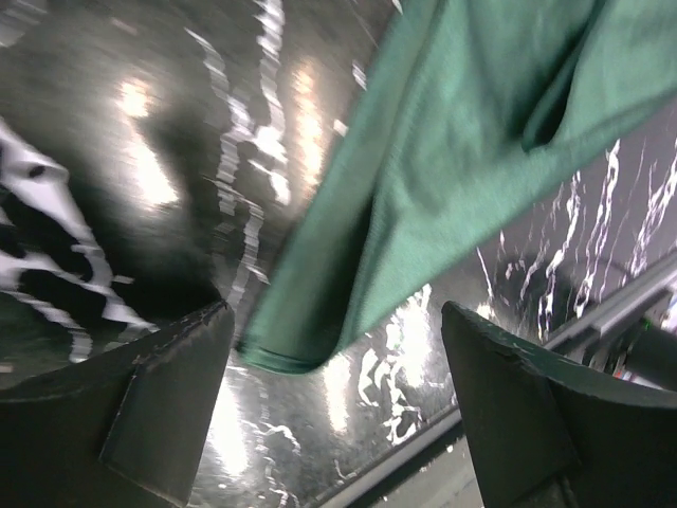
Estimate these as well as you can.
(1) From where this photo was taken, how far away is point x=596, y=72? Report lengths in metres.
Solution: 0.236 m
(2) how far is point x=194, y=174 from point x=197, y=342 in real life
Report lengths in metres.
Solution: 0.052 m
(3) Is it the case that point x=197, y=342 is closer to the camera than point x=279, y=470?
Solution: Yes
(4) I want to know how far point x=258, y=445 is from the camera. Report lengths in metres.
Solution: 0.187 m
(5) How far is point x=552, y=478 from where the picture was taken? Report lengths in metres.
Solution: 0.074 m
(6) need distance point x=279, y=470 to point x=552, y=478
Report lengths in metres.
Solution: 0.158 m
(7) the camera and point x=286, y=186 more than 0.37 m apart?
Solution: No
